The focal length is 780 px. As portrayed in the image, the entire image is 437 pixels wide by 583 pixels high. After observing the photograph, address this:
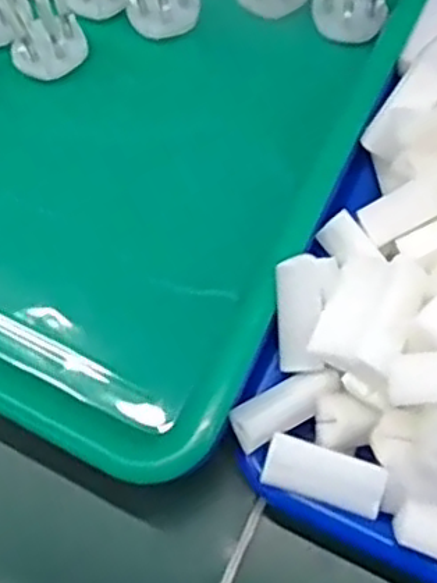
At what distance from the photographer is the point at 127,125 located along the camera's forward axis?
40.3cm

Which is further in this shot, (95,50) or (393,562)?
(95,50)

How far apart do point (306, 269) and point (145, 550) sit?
132 mm

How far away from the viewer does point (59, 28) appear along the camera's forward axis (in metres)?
0.39

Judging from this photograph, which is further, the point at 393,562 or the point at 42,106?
the point at 42,106

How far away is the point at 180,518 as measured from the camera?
1.128 ft

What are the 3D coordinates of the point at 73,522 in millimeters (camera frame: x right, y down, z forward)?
(-60, 95, 348)

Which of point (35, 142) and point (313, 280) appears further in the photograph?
point (35, 142)

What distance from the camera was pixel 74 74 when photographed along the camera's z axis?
1.346ft

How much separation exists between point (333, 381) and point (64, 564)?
0.13 m

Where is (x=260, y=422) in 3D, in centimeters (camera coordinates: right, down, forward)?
(1.7, 4.9, 31.2)

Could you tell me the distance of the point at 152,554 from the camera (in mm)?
339

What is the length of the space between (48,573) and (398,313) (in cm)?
17.7

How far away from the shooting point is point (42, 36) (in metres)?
0.39

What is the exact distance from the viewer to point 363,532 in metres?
0.31

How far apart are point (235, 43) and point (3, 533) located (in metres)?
0.26

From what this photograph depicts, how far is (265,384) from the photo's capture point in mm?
332

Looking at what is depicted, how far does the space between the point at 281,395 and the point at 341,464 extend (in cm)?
3.4

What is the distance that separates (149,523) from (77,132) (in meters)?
0.19

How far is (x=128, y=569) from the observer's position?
0.34m

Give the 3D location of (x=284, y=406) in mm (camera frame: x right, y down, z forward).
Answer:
(26, 44, 315)
